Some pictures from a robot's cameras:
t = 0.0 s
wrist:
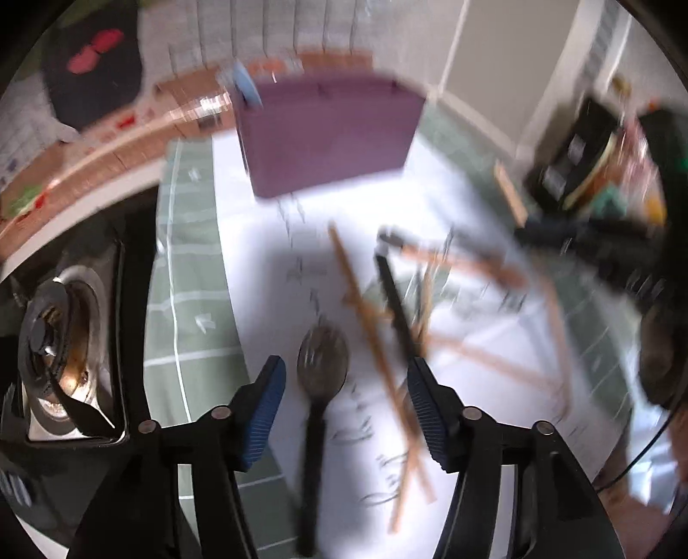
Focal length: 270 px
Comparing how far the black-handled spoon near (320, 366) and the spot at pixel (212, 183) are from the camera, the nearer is the black-handled spoon near (320, 366).
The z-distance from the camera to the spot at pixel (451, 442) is 7 cm.
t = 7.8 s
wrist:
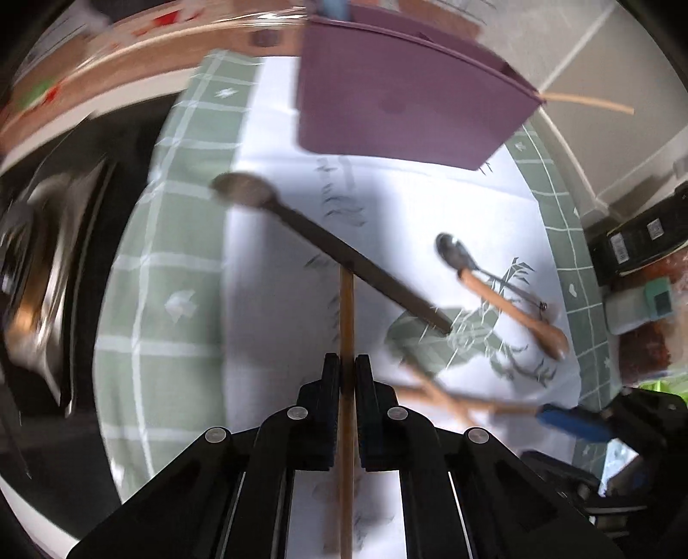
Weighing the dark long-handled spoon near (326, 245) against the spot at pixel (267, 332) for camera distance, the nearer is the spot at pixel (267, 332).
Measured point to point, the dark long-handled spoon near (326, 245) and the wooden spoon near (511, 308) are 15 cm apart.
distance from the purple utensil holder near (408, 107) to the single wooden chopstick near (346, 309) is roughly 14 cm
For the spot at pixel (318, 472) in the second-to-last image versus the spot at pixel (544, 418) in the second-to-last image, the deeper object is the spot at pixel (544, 418) in the second-to-last image.
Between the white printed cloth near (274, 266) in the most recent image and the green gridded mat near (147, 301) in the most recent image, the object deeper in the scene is the white printed cloth.
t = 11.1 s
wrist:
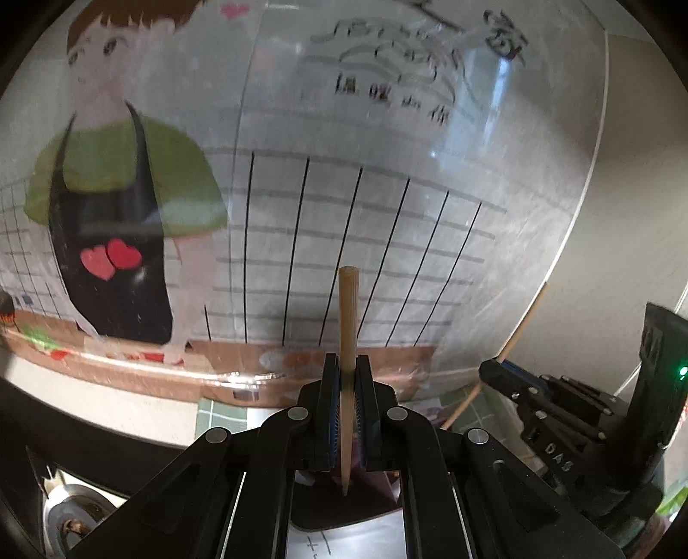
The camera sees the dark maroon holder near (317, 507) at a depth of 17 cm.
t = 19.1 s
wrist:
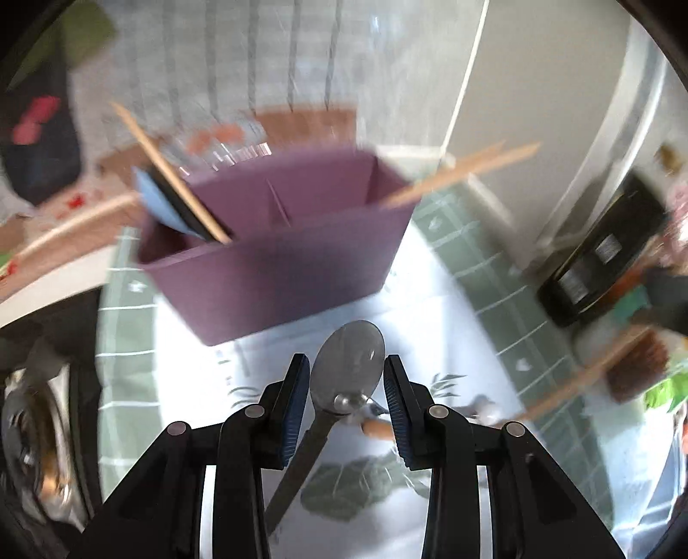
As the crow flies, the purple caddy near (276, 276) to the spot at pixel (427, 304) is 15 cm.
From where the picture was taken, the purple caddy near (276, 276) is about 16 cm away.
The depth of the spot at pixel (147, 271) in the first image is 19 cm.
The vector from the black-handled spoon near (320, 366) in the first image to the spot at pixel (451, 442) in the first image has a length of 11 cm.
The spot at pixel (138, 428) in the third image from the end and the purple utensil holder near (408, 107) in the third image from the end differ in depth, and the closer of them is the spot at pixel (138, 428) in the third image from the end.
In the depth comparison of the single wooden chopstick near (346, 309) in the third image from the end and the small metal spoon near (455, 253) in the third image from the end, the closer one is the single wooden chopstick.
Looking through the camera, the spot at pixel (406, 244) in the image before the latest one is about 23 cm away.
